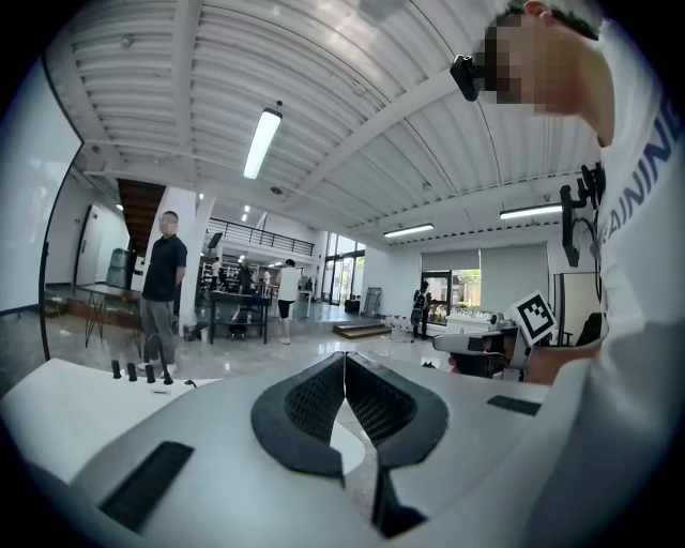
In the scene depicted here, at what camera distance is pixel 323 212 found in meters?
3.770

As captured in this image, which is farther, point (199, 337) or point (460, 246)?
point (460, 246)

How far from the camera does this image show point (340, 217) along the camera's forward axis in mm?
3952

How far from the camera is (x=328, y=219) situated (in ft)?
13.418

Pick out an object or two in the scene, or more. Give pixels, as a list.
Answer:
- bathtub (65, 401)

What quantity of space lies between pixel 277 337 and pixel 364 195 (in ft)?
11.179

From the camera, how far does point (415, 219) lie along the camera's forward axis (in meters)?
3.529

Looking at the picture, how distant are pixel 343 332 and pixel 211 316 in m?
2.940

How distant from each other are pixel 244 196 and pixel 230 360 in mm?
2976

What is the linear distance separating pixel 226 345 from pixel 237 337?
0.455 meters

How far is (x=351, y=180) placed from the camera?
2464mm

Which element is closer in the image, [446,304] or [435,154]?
[435,154]

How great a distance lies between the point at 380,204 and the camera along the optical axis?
3.126 meters

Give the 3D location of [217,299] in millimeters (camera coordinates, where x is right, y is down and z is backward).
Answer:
(-2086, 432, -2270)

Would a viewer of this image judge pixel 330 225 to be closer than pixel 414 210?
No

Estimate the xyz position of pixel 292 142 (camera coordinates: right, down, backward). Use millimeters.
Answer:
(-665, -1696, -1718)

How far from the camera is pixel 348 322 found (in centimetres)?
453.8

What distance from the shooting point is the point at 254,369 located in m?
1.782
